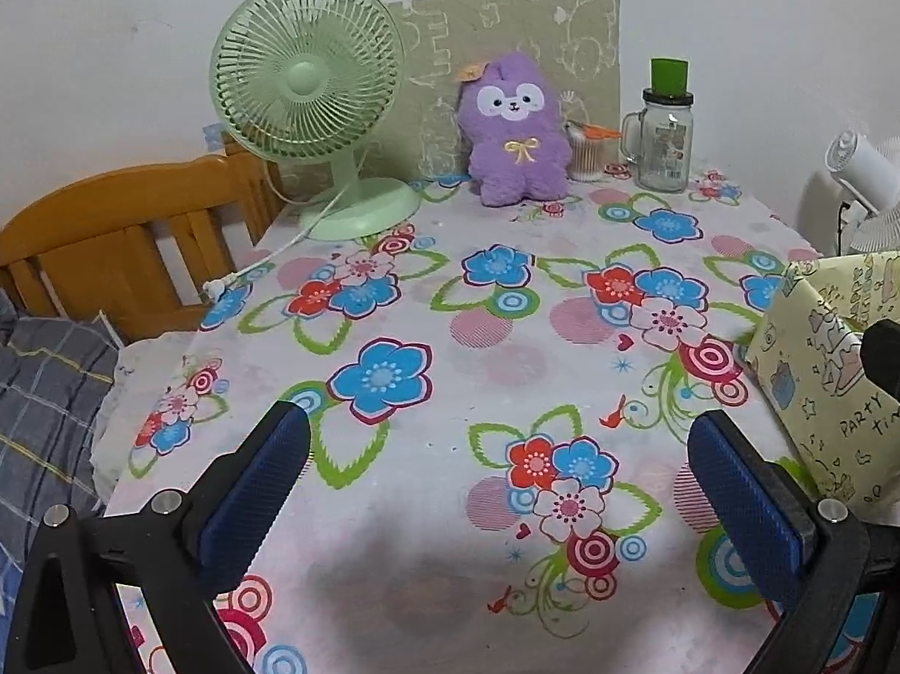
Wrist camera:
the purple plush toy at [510, 113], width
Reply in plain English.
I'd say 125 mm.
Which has the larger depth value, the purple plush toy at [510, 113] or the green desk fan at [307, 64]? Reply in plain English.
The purple plush toy is more distant.
dist the wooden headboard at [105, 254] to the green cap at [670, 73]? Reply in plain English.
Looks like 1039 mm.
